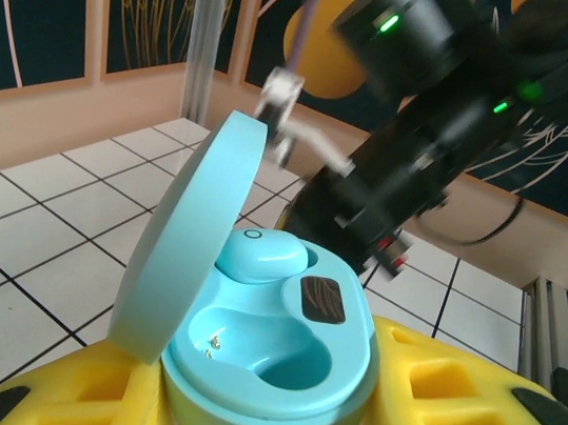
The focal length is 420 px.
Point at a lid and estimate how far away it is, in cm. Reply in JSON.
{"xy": [189, 228], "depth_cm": 6.4}
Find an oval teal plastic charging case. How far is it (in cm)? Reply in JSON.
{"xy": [254, 316], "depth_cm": 7.7}
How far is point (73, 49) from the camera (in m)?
0.625
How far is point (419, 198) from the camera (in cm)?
25.4
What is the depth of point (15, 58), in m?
0.556
